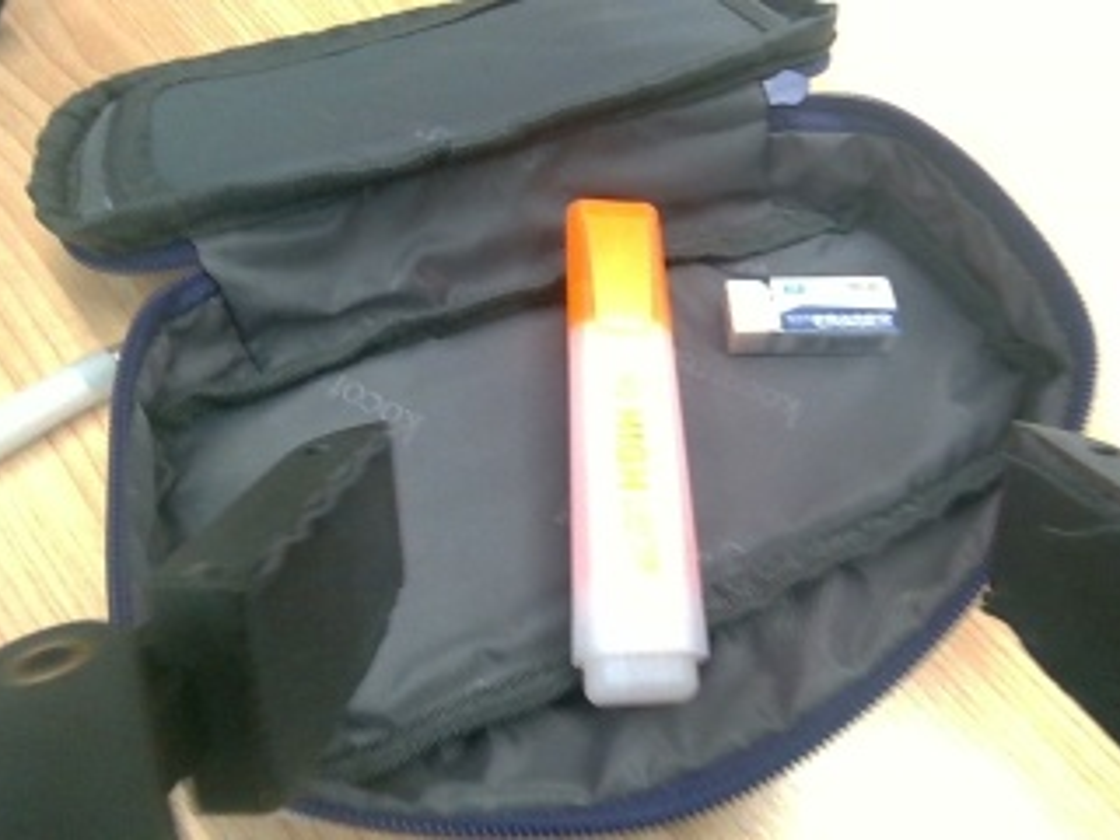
Hey, how wide's the eraser at (792, 316)? Around 2 cm
Is the eraser at (792, 316) or the orange highlighter the nearer one? The orange highlighter
Estimate the real-world distance between the orange highlighter at (638, 575) and the eraser at (792, 316). Around 8 cm
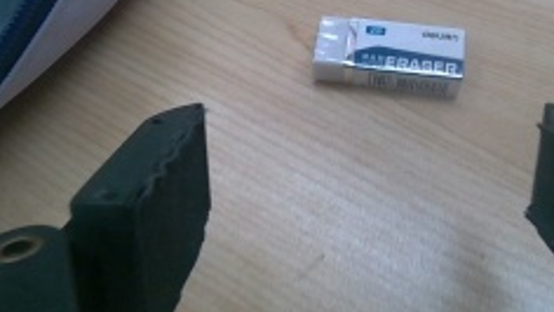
Hey, how wide's the small white eraser? Around 2 cm
